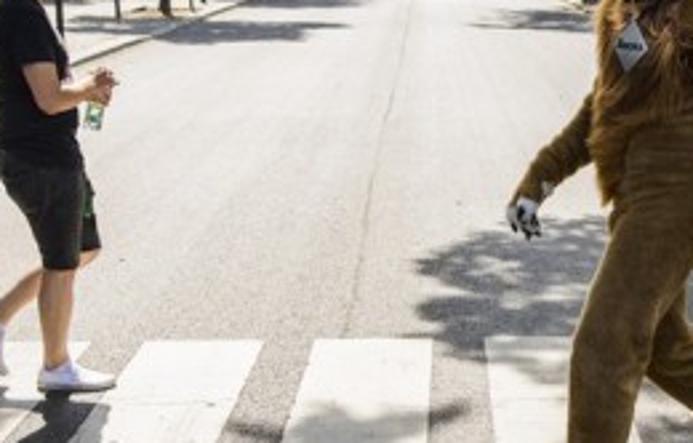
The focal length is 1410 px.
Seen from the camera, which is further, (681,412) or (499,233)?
(499,233)

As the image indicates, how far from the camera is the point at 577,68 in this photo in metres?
19.8

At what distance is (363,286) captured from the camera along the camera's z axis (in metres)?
7.49

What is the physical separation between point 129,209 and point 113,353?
3.47 metres

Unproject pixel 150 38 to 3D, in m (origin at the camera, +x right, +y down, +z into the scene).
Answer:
(-3.38, -3.19, 25.26)

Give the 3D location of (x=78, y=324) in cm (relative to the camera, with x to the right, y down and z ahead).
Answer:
(-125, 48, 691)

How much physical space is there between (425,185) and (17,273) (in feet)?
11.5

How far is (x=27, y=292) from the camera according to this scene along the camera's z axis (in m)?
5.94

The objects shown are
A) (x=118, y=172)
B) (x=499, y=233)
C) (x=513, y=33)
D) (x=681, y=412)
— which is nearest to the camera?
(x=681, y=412)

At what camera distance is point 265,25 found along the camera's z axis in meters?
29.2

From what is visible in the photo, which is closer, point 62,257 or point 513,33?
point 62,257

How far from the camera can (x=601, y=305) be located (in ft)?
13.0

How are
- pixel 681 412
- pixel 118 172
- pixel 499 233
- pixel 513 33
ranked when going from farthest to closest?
pixel 513 33 → pixel 118 172 → pixel 499 233 → pixel 681 412

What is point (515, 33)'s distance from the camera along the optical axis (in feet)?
87.8

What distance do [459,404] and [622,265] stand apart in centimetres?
172

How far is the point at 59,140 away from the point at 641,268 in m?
2.59

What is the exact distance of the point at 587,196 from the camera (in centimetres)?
1002

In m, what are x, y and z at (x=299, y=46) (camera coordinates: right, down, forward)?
(-0.75, -2.88, 23.55)

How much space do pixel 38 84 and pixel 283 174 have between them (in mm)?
5703

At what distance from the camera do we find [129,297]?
24.2 feet

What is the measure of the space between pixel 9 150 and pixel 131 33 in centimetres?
2089

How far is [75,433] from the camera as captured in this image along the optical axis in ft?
17.5
